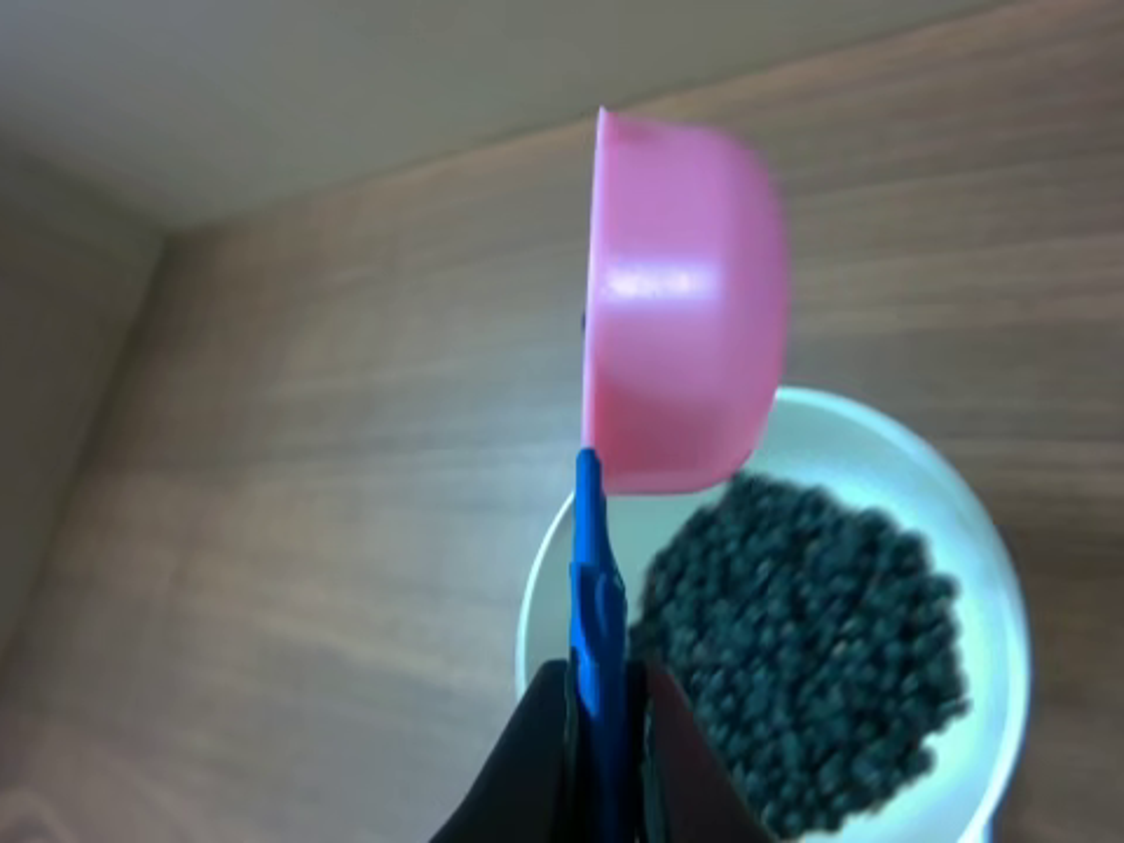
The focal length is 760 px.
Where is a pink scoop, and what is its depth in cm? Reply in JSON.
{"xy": [689, 265], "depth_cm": 11.9}
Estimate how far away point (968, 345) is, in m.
0.334
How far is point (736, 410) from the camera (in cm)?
12.2
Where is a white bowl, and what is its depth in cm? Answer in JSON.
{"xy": [834, 446], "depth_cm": 26.7}
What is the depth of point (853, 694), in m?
0.261
